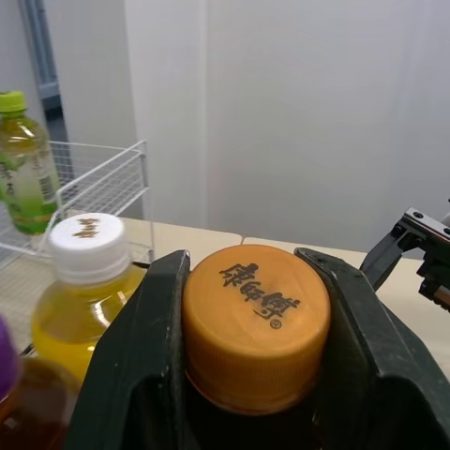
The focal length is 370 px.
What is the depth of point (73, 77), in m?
0.845
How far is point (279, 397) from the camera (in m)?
0.069
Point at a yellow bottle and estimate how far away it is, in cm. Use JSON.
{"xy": [98, 278], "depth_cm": 14.7}
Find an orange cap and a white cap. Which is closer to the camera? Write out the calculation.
Orange cap: at (257, 308), depth ≈ 7.1 cm
White cap: at (88, 243), depth ≈ 14.4 cm
Depths: 7.1 < 14.4
Answer: orange cap
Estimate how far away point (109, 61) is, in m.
0.796
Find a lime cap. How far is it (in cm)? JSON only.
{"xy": [7, 100], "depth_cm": 36.4}
